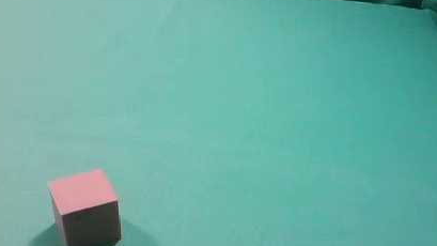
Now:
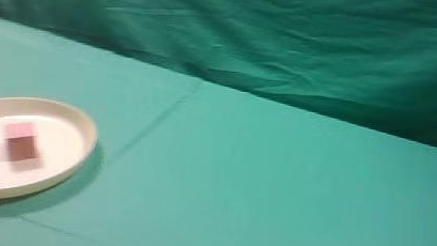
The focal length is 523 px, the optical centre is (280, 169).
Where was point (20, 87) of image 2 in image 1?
out of view
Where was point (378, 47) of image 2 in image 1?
out of view
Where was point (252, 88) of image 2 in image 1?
out of view
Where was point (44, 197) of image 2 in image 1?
out of view
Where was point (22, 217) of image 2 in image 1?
out of view
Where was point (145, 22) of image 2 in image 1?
out of view
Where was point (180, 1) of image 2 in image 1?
out of view
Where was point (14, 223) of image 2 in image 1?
out of view
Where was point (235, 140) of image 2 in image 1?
[54, 6]
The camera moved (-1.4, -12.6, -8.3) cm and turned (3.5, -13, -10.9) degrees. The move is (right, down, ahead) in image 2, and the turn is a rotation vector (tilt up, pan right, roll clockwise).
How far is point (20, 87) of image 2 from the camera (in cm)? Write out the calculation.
Same point in image 1: out of view, so can't triangulate
Depth ≈ 73.7 cm
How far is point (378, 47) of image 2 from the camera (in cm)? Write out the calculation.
Same point in image 1: out of view, so can't triangulate
Depth ≈ 71.3 cm
